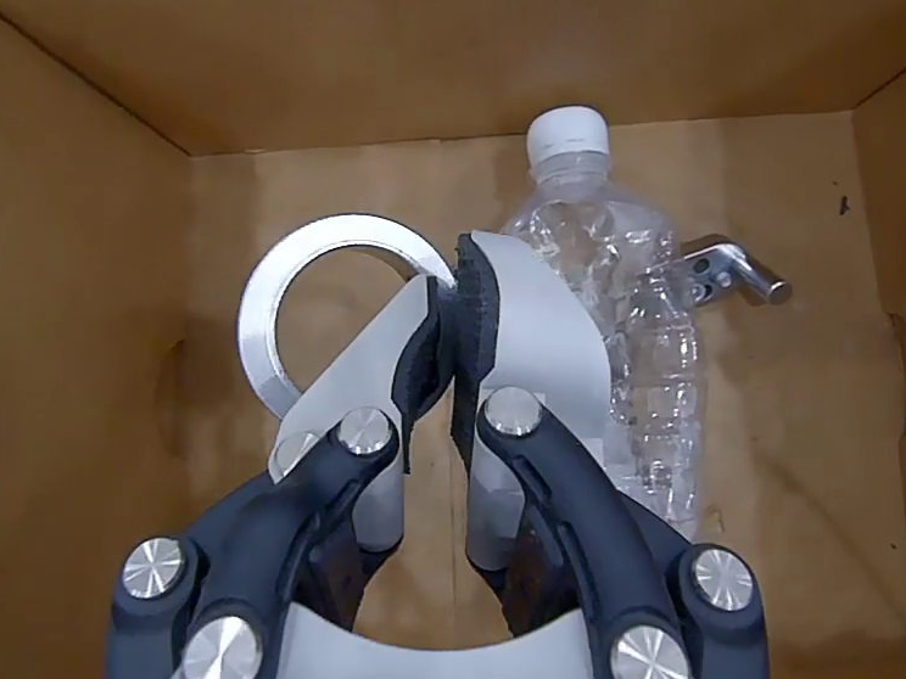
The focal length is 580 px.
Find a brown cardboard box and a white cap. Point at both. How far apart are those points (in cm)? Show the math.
Brown cardboard box: pixel (842, 119), depth ≈ 25.3 cm
White cap: pixel (576, 128), depth ≈ 21.3 cm
Offset across the image ≈ 13.1 cm
Depth offset = 25.3 - 21.3 = 4.0 cm
Total distance = sqrt(offset across the image^2 + depth offset^2) = sqrt(13.1^2 + 4.0^2) = 13.7 cm
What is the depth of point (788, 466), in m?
0.23
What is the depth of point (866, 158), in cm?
24.4
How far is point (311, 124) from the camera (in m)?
0.25
